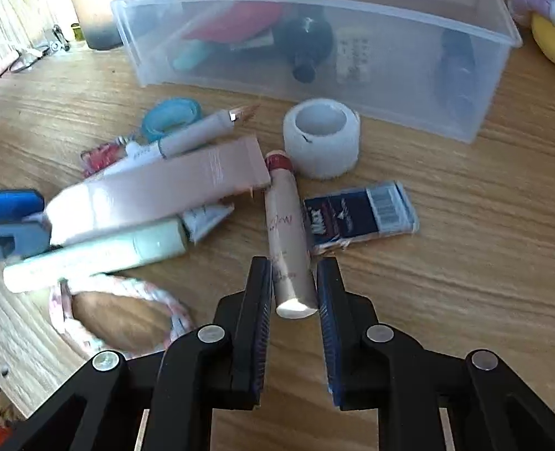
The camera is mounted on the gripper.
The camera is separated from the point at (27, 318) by 140mm.
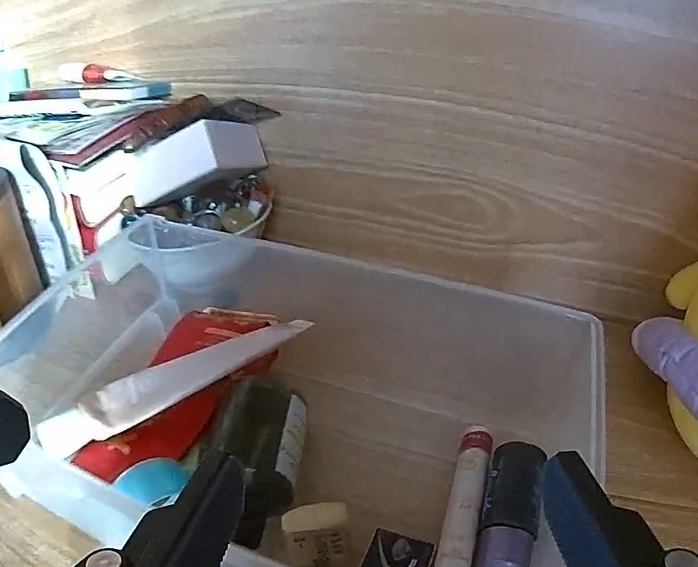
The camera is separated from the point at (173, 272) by 309mm.
